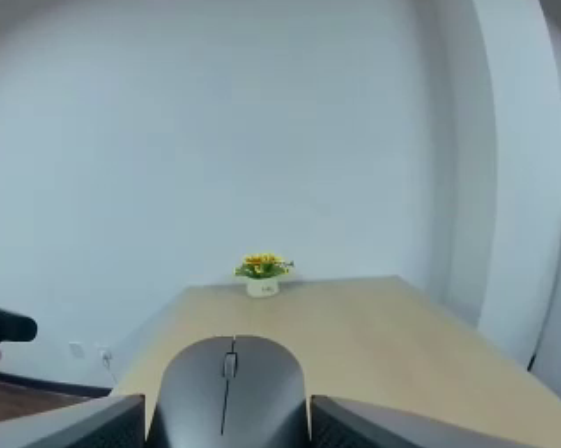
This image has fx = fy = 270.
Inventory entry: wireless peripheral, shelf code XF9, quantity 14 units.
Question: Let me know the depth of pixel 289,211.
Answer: about 1190 millimetres

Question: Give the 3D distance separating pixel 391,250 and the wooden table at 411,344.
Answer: about 648 millimetres

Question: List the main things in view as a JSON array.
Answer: ["computer mouse", "table", "potted flowers", "wall", "gripper fingers", "wall outlet"]

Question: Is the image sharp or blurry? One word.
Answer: Blurry

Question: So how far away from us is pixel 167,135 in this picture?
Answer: about 1092 millimetres

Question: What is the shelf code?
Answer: XF9

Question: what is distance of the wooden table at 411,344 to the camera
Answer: about 677 millimetres

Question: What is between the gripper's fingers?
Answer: a grey computer mouse

